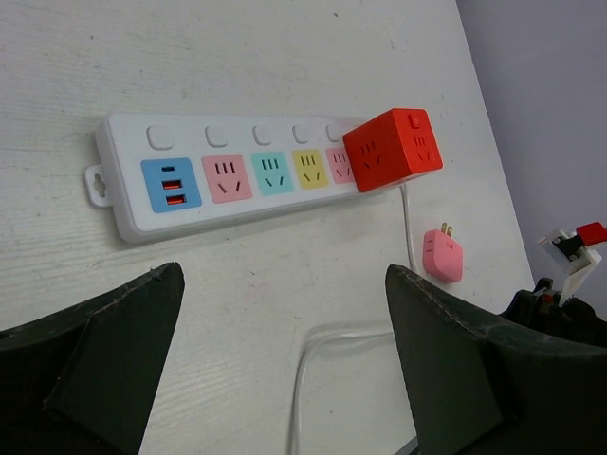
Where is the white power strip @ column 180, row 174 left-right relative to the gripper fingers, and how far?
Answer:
7.1 centimeters left
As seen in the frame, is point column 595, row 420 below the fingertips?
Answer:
Yes
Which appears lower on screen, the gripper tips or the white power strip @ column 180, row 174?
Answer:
The gripper tips
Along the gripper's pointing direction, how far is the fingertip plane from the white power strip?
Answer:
Around 9.9 centimeters
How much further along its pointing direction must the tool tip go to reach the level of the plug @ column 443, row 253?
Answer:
Around 18.8 centimeters
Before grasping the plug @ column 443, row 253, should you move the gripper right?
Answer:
Yes
